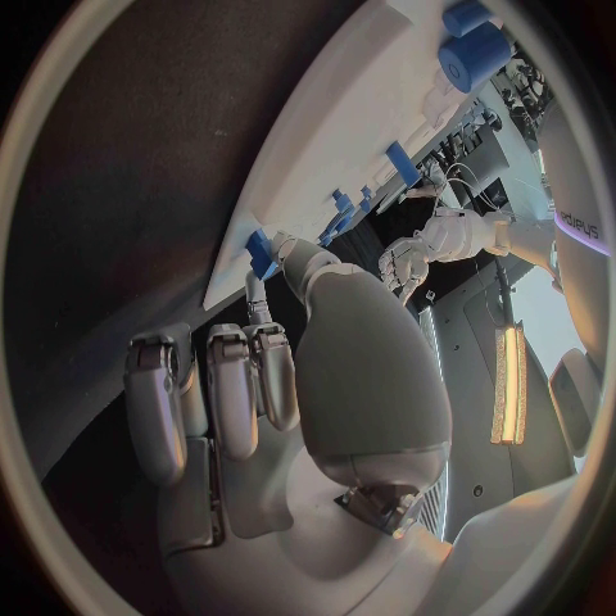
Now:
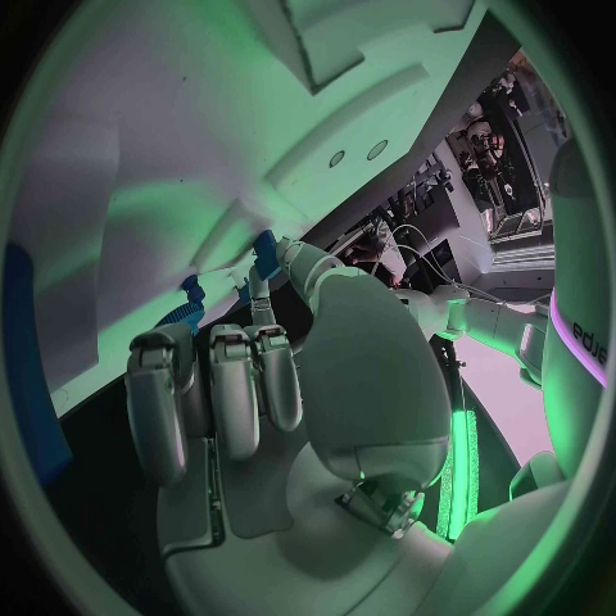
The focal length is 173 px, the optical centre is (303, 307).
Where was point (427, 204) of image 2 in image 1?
[476, 144]
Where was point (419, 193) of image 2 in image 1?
[466, 133]
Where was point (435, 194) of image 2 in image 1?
[483, 134]
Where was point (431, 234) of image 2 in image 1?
[482, 173]
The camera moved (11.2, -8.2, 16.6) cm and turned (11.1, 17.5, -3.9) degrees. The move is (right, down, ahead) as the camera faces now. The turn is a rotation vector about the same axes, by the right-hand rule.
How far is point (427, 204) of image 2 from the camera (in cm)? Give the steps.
Same point in image 1: (476, 144)
Lens distortion: too large to triangulate
Estimated depth: about 101.8 cm
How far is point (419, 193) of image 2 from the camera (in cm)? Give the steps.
Same point in image 1: (466, 133)
Lens distortion: too large to triangulate
Estimated depth: about 102.5 cm
